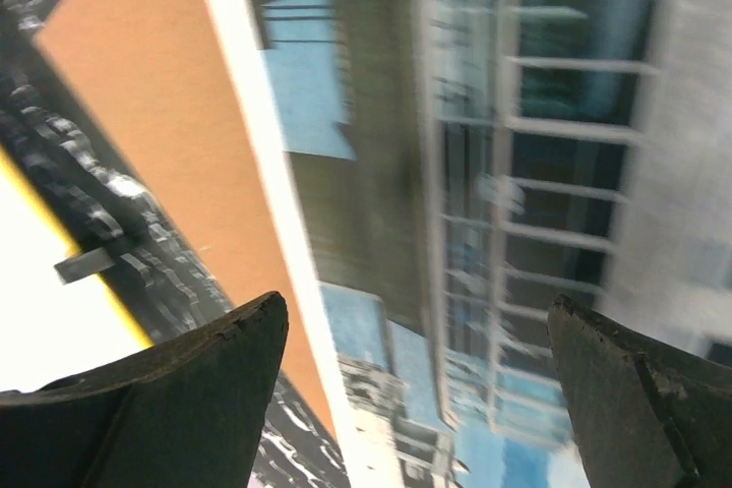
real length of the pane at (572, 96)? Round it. Approximately 3 centimeters.
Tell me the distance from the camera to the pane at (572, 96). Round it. The camera is 12 centimeters from the pane at (572, 96).
